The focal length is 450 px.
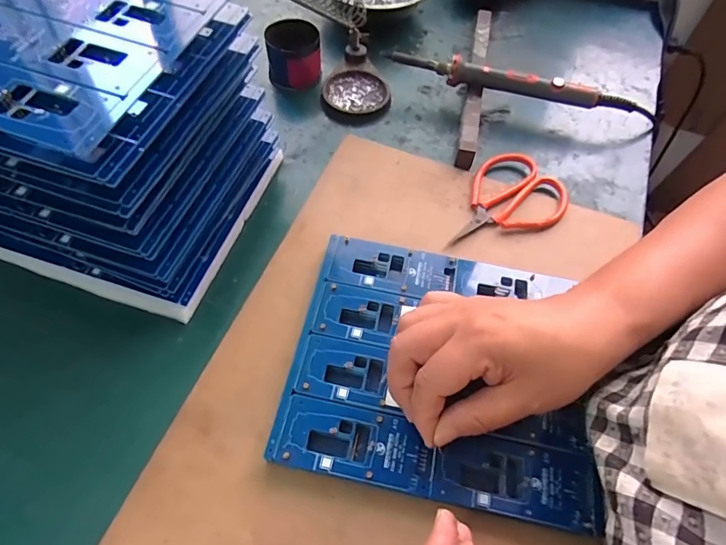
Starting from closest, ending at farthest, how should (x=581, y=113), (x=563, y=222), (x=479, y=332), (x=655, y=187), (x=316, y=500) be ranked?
(x=479, y=332) < (x=316, y=500) < (x=563, y=222) < (x=581, y=113) < (x=655, y=187)

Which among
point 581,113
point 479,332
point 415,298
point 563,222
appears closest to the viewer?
point 479,332

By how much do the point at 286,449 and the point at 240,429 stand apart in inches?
1.46

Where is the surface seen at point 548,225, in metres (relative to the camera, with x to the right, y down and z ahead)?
(0.151, -0.038, 0.369)

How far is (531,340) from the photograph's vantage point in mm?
225

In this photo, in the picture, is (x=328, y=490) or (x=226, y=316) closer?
(x=328, y=490)

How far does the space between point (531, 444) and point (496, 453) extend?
22mm

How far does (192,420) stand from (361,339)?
4.63 inches

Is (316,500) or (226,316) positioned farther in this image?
(226,316)

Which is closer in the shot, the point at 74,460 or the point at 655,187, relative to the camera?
the point at 74,460

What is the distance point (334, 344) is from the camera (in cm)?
29.7

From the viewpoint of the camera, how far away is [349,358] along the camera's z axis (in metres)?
0.293

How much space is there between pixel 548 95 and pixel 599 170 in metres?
0.085

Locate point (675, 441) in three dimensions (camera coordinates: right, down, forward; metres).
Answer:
(0.130, 0.070, 0.187)

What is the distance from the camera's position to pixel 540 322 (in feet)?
0.765

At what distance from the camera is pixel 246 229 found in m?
0.366

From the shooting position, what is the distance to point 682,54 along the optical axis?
0.601 meters

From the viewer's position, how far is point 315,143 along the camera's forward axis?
413 millimetres

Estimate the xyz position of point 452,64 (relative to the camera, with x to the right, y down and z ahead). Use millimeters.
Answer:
(83, -191, 414)

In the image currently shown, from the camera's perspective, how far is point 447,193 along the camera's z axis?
1.269 feet

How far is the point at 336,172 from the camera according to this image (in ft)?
1.295

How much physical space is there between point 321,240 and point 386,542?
0.214 meters

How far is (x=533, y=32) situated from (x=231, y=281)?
0.437 m
